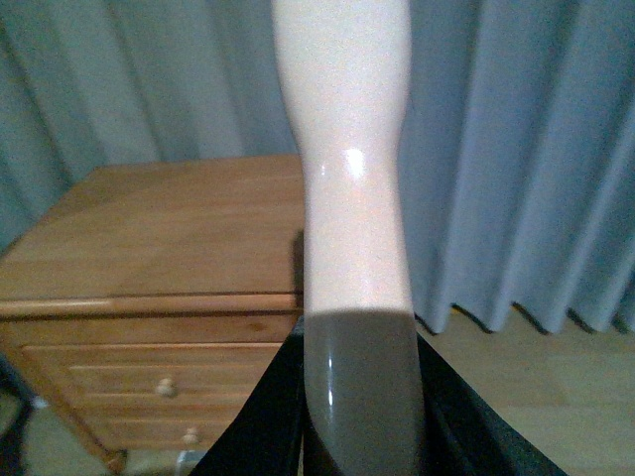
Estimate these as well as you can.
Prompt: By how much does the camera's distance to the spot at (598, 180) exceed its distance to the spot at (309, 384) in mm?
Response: 606 mm

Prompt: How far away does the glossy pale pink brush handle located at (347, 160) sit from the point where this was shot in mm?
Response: 91 mm

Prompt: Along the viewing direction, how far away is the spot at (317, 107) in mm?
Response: 96 mm

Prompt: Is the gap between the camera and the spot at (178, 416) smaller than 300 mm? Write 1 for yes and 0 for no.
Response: 0

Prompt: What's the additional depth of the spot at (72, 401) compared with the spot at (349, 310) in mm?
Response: 489 mm

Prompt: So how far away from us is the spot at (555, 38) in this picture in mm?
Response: 594 mm

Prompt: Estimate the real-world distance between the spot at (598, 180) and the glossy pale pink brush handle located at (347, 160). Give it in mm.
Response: 768 mm

